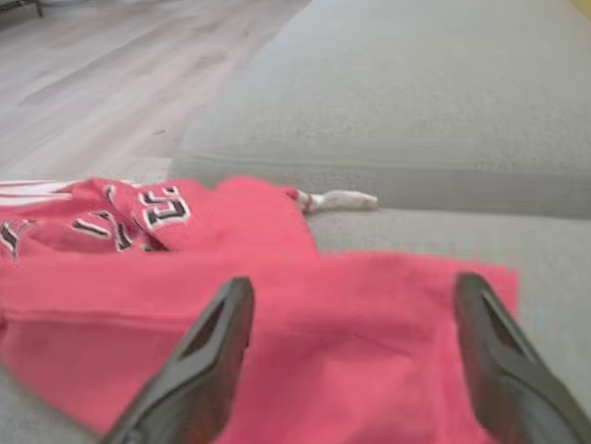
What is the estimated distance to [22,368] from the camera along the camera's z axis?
18.6cm

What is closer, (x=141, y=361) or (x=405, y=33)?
(x=141, y=361)

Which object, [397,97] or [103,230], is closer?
[103,230]

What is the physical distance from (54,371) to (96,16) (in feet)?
9.60

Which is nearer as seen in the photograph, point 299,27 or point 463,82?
point 463,82

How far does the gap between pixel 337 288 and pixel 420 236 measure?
5.25 inches

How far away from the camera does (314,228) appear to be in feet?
0.98

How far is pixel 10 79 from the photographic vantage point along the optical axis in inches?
74.12

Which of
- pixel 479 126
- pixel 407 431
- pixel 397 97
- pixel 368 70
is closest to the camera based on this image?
pixel 407 431

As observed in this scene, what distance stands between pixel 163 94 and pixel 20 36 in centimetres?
124.8

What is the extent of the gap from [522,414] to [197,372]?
0.05 m

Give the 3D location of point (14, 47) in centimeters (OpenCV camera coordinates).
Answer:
(-120.2, -74.6, 228.4)

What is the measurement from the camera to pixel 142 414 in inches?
2.87

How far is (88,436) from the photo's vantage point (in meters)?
0.17

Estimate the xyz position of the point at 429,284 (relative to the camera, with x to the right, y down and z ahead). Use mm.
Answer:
(47, 22, 167)

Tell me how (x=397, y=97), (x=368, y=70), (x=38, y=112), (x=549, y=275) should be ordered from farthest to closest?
(x=38, y=112), (x=368, y=70), (x=397, y=97), (x=549, y=275)

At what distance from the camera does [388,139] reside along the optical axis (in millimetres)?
454

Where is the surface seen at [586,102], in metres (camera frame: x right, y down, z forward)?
(0.288, -0.119, 0.470)

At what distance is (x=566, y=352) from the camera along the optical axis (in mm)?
190

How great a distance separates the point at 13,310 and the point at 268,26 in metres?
2.32

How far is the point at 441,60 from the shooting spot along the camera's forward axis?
55.8 cm

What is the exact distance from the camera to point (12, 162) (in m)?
1.30

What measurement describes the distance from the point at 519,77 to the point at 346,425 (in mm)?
484
